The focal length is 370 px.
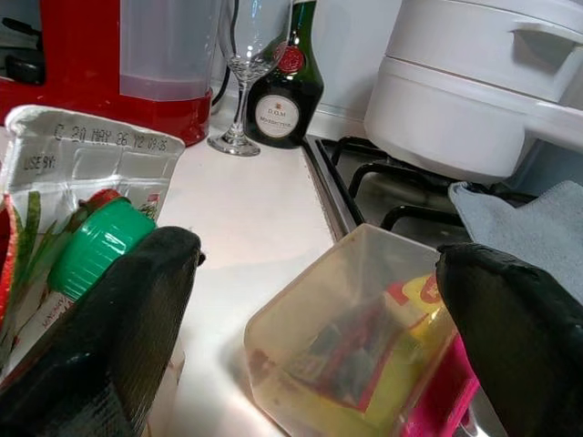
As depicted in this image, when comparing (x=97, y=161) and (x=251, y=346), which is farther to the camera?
(x=251, y=346)

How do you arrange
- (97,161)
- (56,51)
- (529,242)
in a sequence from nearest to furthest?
(97,161), (529,242), (56,51)

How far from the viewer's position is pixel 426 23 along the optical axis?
35.3cm

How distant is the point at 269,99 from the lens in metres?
0.456

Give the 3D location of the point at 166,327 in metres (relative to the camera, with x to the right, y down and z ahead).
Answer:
(-0.026, 0.024, 0.077)

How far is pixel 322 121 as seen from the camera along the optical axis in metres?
0.574

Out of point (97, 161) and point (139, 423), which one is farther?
point (97, 161)

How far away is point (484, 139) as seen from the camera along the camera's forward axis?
1.156 feet

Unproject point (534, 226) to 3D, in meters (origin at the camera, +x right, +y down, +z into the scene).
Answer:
(0.190, 0.010, 0.286)

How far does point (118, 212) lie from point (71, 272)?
0.017 meters

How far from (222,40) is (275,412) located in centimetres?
38.2

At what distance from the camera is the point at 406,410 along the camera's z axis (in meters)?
0.098

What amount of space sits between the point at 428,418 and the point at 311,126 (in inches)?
20.15

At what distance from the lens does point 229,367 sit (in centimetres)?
15.8

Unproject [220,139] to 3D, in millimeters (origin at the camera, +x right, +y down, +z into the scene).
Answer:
(-84, -89, 448)

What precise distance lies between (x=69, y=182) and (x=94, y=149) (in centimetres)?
1.0

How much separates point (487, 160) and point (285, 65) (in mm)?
250

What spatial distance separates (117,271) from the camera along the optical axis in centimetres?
6.8

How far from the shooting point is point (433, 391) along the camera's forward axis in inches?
3.96

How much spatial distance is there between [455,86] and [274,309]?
30.4 cm

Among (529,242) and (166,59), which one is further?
(166,59)

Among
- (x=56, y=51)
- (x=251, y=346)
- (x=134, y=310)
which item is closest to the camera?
(x=134, y=310)

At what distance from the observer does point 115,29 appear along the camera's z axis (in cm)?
31.9
